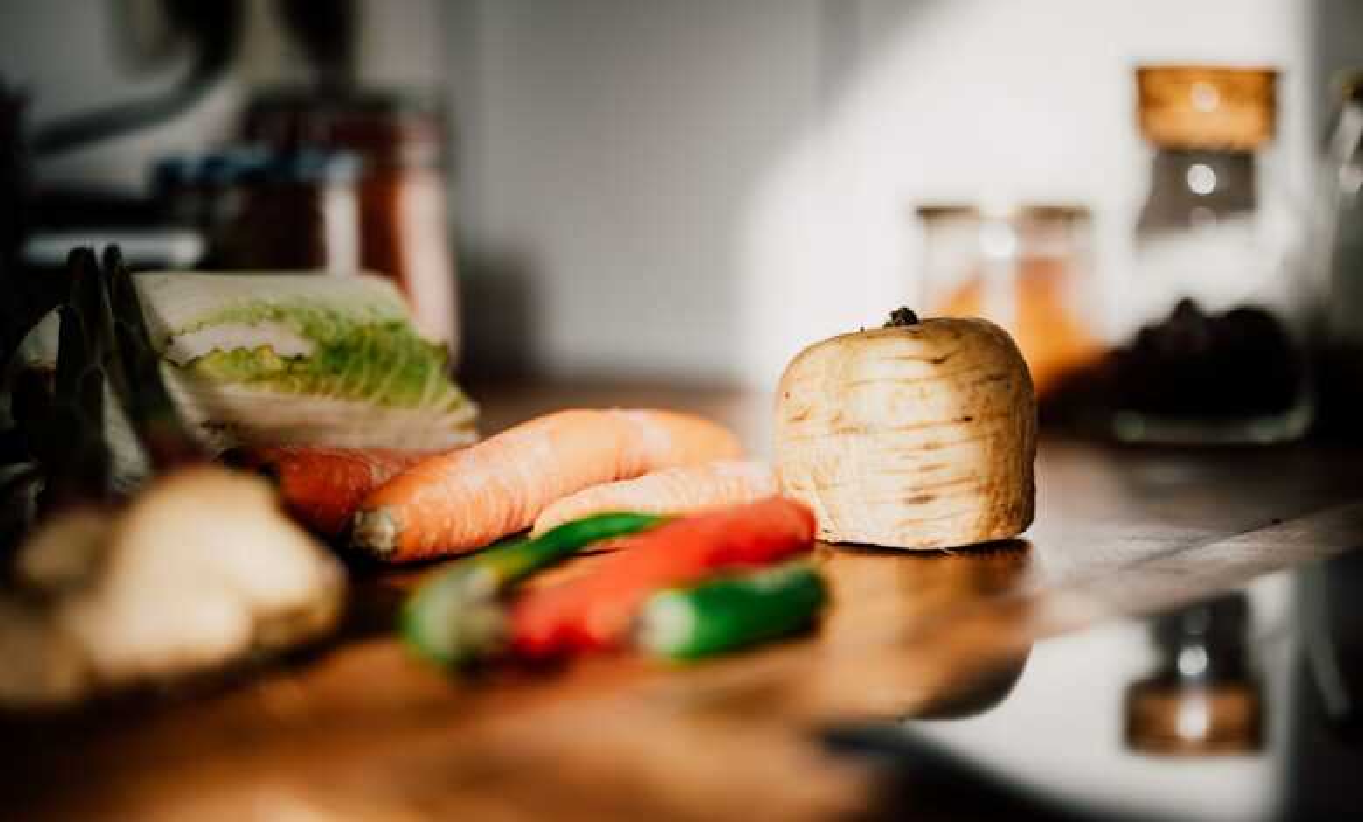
Input: narrower than 2 inches, the parsnip at (911,434)? Write 1 for yes and 0 for no.
Output: 0
Input: Let me know the length of the jar lid at (350,121).
Output: 3.9 inches
Input: Distance, the carrot at (526,476) to the glass canister at (1211,270)?
Output: 14.6 inches
Input: Looking at this picture, how long is the glass canister at (1211,270)?
Output: 6.0 inches
